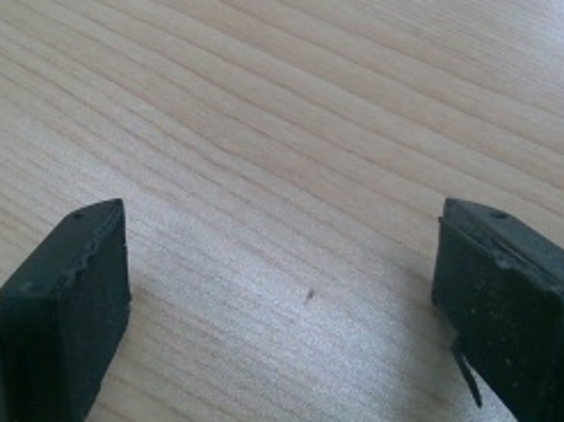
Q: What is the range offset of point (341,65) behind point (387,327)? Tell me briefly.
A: It's 0.035 m farther away.
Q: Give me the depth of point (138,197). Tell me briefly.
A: I'd say 0.118 m.
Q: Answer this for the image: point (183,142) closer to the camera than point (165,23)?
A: yes
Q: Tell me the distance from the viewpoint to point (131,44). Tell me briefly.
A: About 0.142 m.
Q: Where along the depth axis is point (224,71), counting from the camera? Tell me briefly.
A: About 0.139 m from the camera.
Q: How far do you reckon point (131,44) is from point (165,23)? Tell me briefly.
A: The distance is about 0.013 m.
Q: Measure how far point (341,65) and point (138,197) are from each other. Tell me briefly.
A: About 0.069 m, straight-line.
